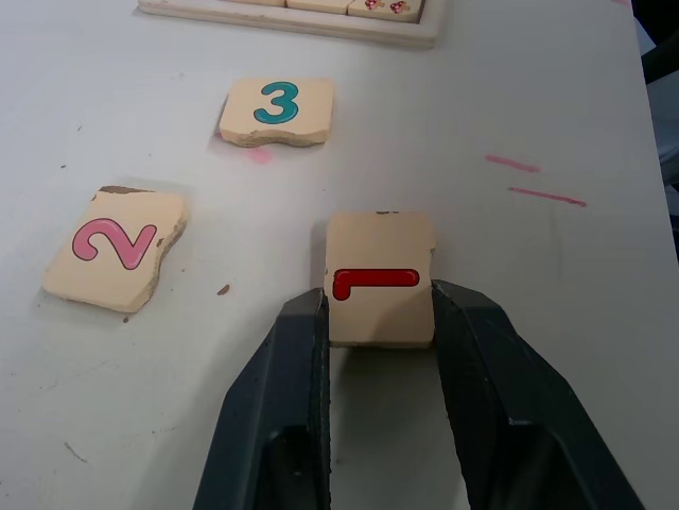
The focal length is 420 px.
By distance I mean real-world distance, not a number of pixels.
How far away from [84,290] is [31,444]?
0.035 meters

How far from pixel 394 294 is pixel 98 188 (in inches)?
3.70

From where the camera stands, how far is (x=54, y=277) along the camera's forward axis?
0.105 m

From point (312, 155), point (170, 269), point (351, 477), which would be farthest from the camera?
point (312, 155)

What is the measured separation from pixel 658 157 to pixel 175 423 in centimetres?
15.7

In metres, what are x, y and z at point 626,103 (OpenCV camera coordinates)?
(0.099, -0.052, 0.143)

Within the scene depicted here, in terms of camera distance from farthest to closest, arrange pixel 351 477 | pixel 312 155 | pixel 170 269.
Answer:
pixel 312 155
pixel 170 269
pixel 351 477

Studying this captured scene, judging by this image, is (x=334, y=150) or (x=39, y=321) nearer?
(x=39, y=321)

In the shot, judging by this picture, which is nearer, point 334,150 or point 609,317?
point 609,317

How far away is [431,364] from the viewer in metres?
0.098

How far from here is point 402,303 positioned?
96 mm

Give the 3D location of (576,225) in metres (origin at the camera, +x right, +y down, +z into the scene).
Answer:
(0.066, -0.008, 0.116)

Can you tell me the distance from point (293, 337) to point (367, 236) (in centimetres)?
3.7

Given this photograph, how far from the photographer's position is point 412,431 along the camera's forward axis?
3.51 inches

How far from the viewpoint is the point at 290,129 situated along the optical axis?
130 mm

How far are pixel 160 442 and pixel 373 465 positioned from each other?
45 millimetres

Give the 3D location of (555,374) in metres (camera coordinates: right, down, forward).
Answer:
(0.034, 0.019, 0.065)

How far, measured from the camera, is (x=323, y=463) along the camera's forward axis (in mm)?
64

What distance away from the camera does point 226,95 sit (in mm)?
145

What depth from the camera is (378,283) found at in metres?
0.098

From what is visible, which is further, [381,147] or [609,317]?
[381,147]

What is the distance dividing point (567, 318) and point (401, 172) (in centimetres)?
6.0

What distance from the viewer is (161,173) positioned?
12.7 centimetres
